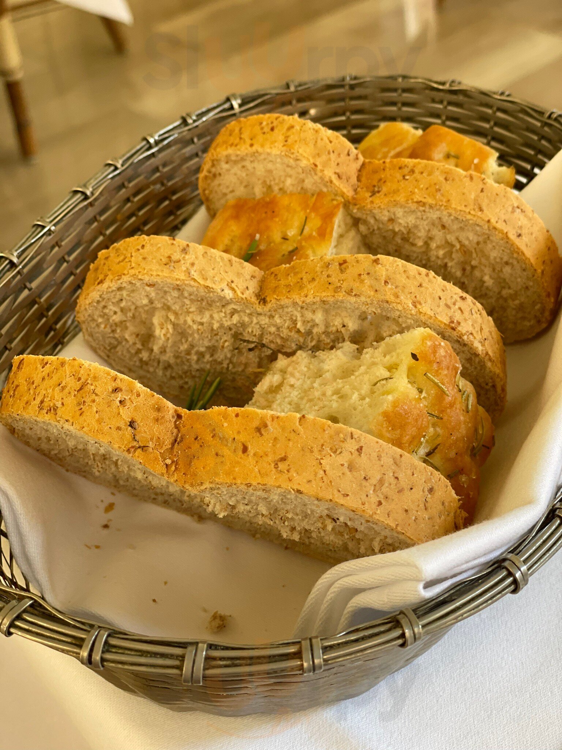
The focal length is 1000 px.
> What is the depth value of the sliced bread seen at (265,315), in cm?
35.8
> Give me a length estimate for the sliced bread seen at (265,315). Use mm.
150
